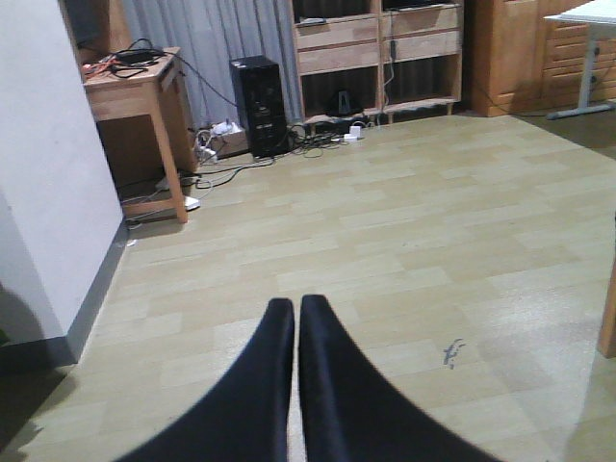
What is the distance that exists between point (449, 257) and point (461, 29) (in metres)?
2.123

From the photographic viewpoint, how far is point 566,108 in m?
3.424

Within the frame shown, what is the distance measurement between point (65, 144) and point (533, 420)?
167.5cm

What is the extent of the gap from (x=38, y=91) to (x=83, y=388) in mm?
948

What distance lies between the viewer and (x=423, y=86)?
3.790 m

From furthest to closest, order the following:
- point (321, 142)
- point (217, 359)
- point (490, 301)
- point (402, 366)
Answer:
point (321, 142) → point (490, 301) → point (217, 359) → point (402, 366)

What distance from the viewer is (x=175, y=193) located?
90.26 inches

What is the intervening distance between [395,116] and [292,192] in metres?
1.475

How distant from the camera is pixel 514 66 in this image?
3.281 metres

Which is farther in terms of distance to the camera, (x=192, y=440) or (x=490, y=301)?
(x=490, y=301)

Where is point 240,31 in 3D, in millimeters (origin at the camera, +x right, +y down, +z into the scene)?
(-411, -1306, 3464)

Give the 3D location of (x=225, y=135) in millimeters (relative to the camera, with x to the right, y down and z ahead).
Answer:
(-474, -507, 3170)

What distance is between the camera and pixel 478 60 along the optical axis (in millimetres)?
3387

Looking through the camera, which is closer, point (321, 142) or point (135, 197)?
point (135, 197)

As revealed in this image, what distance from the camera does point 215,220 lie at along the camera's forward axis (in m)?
2.345

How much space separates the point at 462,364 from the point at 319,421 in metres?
1.378

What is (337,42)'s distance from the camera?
321.6 centimetres

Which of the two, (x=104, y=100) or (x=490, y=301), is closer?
(x=490, y=301)

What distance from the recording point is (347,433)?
72mm

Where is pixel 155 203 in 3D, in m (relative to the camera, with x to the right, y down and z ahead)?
(-0.687, -0.037, 2.315)

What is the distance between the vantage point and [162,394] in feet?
4.385

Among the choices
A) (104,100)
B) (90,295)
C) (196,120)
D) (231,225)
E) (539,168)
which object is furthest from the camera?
(196,120)

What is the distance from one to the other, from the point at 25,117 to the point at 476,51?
2981 mm
